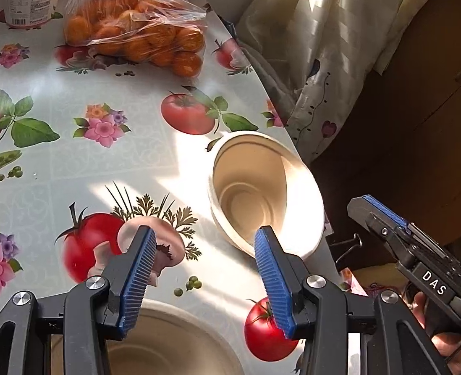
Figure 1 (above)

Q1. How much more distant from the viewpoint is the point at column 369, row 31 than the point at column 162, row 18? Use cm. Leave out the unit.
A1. 13.3

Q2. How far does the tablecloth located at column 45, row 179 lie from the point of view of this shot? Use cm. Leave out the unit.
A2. 17.9

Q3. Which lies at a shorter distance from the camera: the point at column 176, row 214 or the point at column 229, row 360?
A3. point at column 229, row 360

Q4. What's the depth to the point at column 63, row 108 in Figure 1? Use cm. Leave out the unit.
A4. 21.7

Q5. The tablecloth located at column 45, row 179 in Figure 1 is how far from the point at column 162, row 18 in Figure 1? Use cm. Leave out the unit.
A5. 23.6

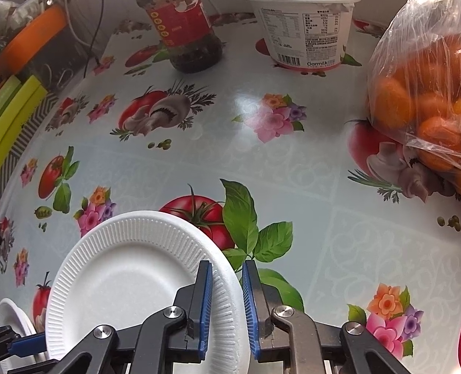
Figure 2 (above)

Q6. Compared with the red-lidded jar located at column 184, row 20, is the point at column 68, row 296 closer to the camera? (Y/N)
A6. Y

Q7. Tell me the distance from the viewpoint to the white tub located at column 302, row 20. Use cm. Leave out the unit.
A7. 14.9

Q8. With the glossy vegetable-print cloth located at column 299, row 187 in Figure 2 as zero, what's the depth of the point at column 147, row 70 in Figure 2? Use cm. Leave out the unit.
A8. 14.5

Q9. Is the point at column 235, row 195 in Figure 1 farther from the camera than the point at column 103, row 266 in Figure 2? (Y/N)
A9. Y

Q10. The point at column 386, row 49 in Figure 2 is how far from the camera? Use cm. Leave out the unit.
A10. 10.4

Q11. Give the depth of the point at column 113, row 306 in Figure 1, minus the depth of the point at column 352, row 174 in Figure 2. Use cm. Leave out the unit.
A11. -7.3

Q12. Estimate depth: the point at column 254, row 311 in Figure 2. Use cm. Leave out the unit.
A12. 7.6

